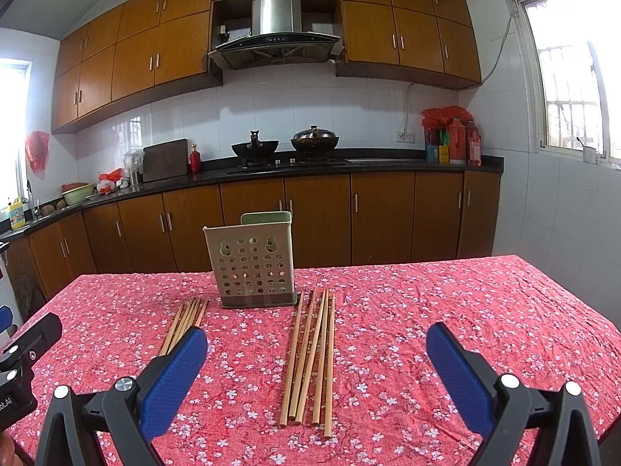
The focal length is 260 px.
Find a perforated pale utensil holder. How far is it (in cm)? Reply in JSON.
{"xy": [252, 263], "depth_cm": 39.3}
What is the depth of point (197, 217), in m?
1.459
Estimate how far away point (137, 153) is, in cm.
166.3
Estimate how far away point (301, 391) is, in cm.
25.6
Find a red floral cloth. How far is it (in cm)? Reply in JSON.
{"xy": [402, 445], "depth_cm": 18.7}
